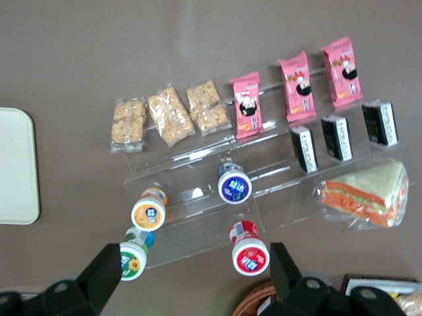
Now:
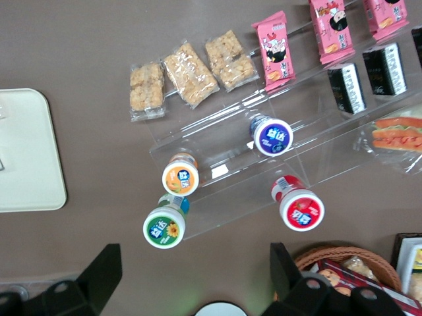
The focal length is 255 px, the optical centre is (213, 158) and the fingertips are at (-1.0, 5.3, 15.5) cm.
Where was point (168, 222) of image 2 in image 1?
[130, 257]
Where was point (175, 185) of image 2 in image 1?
[142, 220]
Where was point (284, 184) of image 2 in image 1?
[240, 229]
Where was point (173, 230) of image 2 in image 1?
[134, 265]
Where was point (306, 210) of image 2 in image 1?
[254, 258]
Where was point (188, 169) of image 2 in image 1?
[156, 207]
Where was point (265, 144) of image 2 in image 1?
[226, 193]
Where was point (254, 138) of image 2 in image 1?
[218, 186]
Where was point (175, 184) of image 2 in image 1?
[143, 219]
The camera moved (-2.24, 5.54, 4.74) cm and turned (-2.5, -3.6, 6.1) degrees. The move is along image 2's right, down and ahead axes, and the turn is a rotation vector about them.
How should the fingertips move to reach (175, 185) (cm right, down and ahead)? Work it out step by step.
Match in image 1: (142, 220)
Lens distortion: small
With the camera's turn undone = (142, 220) rotated by (2.5, 3.6, -6.1) degrees = (166, 214)
Parallax in y = 214 − 185 = 29 px
Pixels from centre = 214 − 158 = 56 px
Depth = (focal length × move down − pixels from centre × move ahead) ÷ parallax = (255 × 5.54 − 56 × 4.74) ÷ 29 = (1412.7 − 265.44) ÷ 29 = 1147.26 ÷ 29 = 39.6 cm
Right of the camera = (x − centre x) × depth ÷ focal length = (175 − 213) × 39.6 ÷ 255 = -5.9 cm
Down from the camera = (y − centre y) × depth ÷ focal length = (185 − 158) × 39.6 ÷ 255 = 4.2 cm
Offset = (right, down, depth) − fingertips = (-5.9, 4.2, 39.6) − (-1.0, 5.3, 15.5) = (-4.9, -1.1, 24.1) cm
Between the fingers? no
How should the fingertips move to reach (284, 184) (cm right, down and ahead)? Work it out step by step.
Match in image 1: (240, 229)
Lens distortion: small
With the camera's turn undone = (240, 229) rotated by (2.5, 3.6, -6.1) degrees = (263, 214)
Parallax in y = 214 − 184 = 30 px
Pixels from centre = 214 − 158 = 56 px
Depth = (focal length × move down − pixels from centre × move ahead) ÷ parallax = (255 × 5.54 − 56 × 4.74) ÷ 30 = (1412.7 − 265.44) ÷ 30 = 1147.26 ÷ 30 = 38.2 cm
Right of the camera = (x − centre x) × depth ÷ focal length = (284 − 213) × 38.2 ÷ 255 = 10.6 cm
Down from the camera = (y − centre y) × depth ÷ focal length = (184 − 158) × 38.2 ÷ 255 = 3.9 cm
Offset = (right, down, depth) − fingertips = (10.6, 3.9, 38.2) − (-1.0, 5.3, 15.5) = (11.6, -1.4, 22.7) cm
Between the fingers? no
